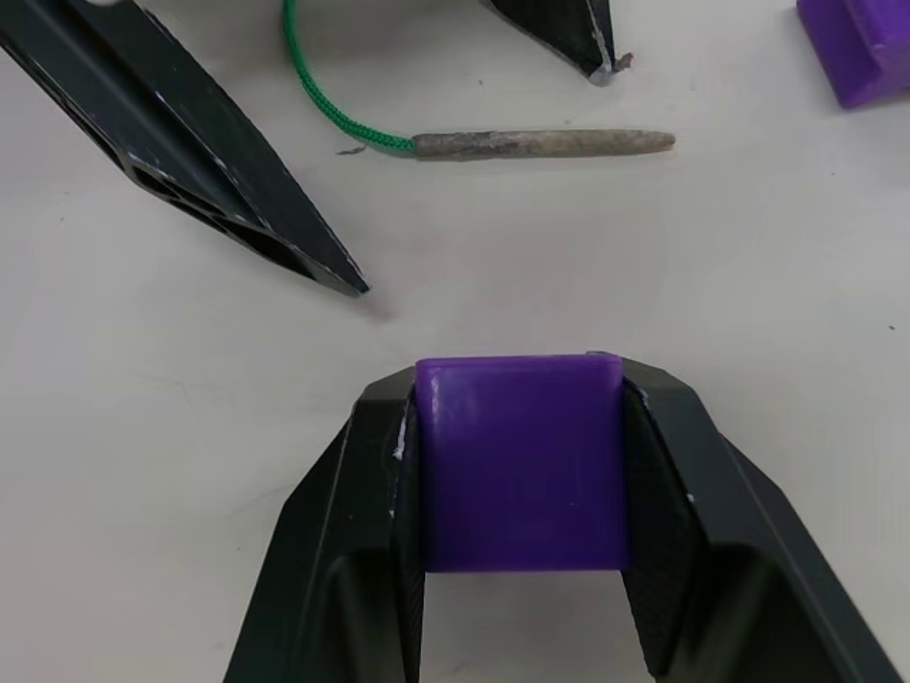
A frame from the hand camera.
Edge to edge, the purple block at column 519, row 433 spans 1.1 inches.
